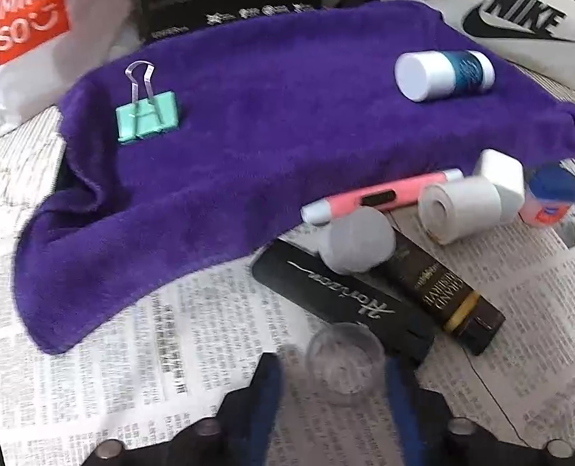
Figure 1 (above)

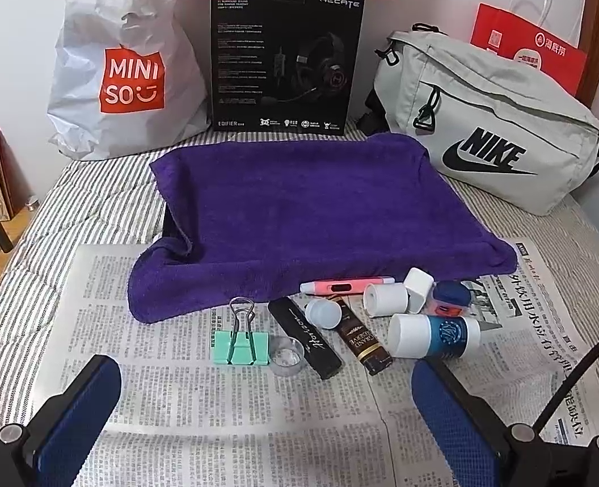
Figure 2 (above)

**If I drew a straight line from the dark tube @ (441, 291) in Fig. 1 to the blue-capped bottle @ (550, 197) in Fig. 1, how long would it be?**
0.09 m

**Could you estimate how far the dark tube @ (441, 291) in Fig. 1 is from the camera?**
0.13 m

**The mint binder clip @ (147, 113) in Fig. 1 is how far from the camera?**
0.21 m

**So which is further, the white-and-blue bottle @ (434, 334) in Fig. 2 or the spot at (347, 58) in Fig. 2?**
The spot at (347, 58) in Fig. 2

